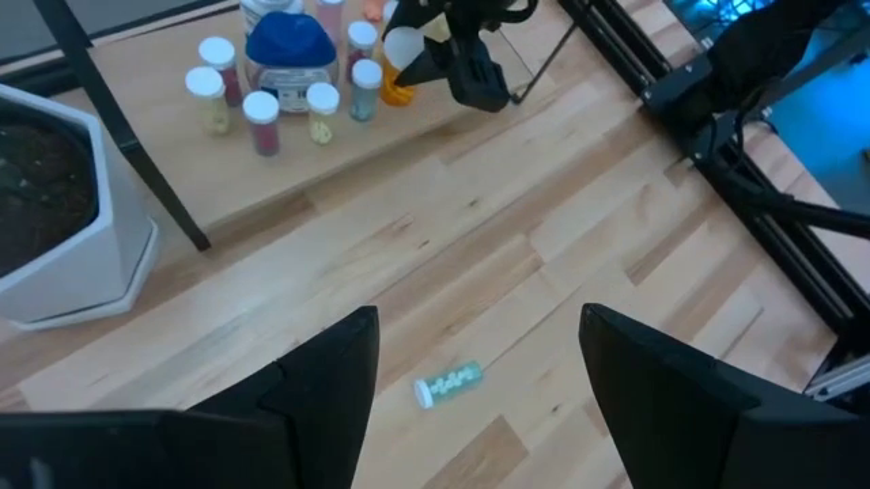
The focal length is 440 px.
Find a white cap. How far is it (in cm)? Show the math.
Pixel: (321, 95)
Edges: (306, 94), (339, 102)
Apparent size = √((339 − 306)² + (102 − 94)²) = 34 px
True size ≈ 2.7 cm
Depth = focal length × true size / apparent size = 440 × 2.7 / 34 = 34.9 cm
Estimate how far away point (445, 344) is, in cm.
43.7
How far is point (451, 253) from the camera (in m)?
0.47
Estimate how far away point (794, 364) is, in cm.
55.0
